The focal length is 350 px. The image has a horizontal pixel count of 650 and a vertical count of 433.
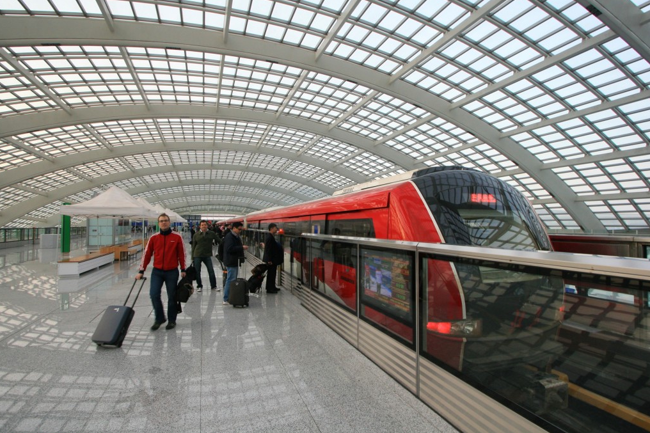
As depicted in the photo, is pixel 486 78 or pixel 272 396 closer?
pixel 272 396

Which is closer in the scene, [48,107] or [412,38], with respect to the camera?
[412,38]

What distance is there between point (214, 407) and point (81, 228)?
55.3 metres

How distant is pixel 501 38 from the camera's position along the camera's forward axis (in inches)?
746

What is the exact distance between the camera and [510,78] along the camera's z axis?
20.6 m

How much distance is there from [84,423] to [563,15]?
2262 cm

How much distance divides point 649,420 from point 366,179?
45094 mm

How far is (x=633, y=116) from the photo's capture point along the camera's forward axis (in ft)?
74.9

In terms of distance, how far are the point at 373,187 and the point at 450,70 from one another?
18.2m

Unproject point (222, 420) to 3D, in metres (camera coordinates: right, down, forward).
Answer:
(-0.83, 1.66, 2.85)

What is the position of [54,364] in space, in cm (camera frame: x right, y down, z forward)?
(-303, 165, 392)

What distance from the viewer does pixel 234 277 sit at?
24.9 feet

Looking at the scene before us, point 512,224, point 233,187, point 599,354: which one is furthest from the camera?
point 233,187

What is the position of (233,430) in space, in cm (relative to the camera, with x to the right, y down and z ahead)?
(-70, 165, 270)

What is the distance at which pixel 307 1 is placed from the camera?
1784 centimetres

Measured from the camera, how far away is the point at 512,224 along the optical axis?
5479 millimetres

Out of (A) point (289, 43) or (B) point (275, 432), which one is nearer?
(B) point (275, 432)

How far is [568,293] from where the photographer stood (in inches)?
81.2

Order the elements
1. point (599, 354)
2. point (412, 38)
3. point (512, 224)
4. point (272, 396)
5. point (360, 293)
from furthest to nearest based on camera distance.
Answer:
point (412, 38) > point (512, 224) > point (360, 293) > point (272, 396) > point (599, 354)

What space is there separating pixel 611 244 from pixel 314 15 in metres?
18.0

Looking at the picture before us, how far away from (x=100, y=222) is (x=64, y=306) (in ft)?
45.4

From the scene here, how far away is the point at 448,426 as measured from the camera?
2.74m

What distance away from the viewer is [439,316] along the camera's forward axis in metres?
3.05
